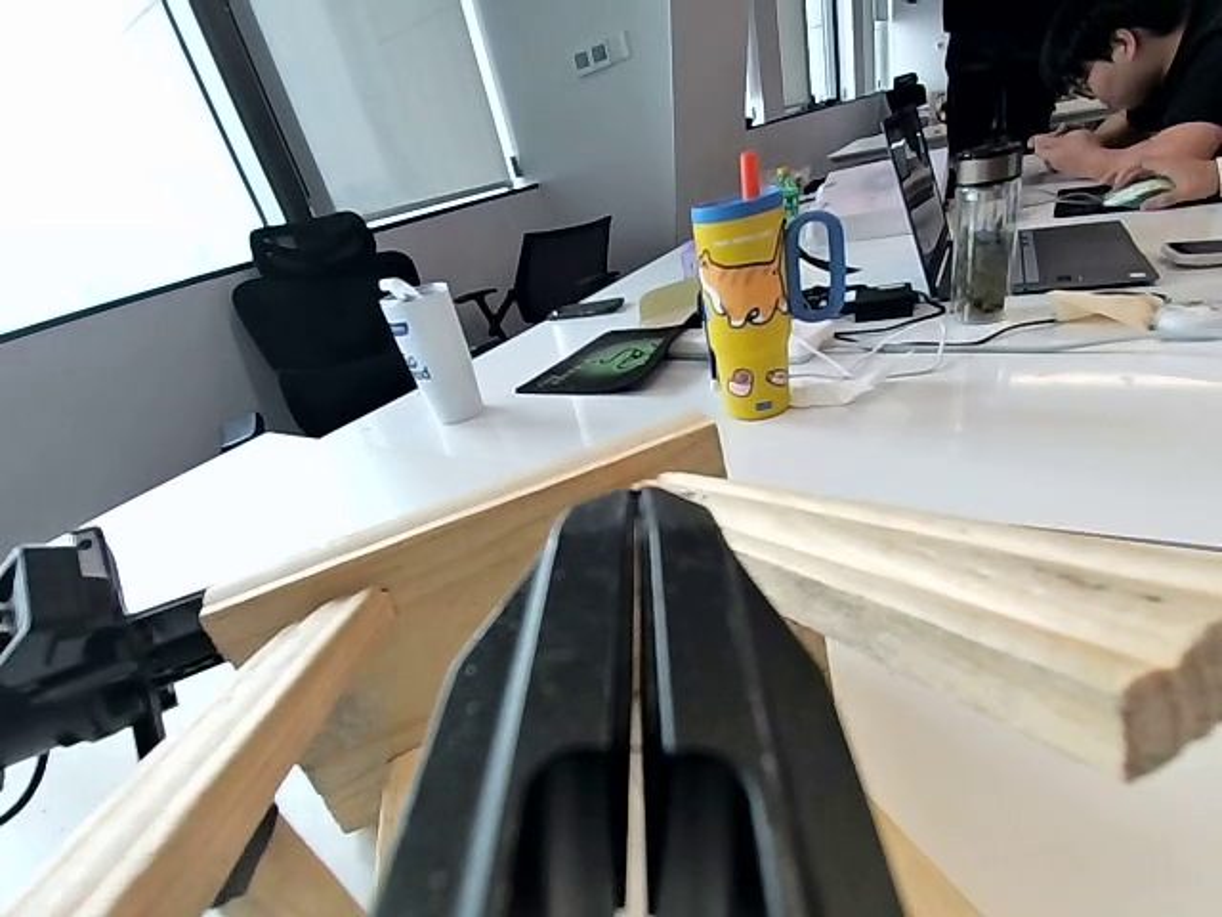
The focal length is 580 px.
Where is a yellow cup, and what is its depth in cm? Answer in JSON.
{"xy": [749, 262], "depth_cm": 51.6}
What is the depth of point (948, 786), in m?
0.25
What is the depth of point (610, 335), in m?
1.01
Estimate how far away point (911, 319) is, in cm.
74.1
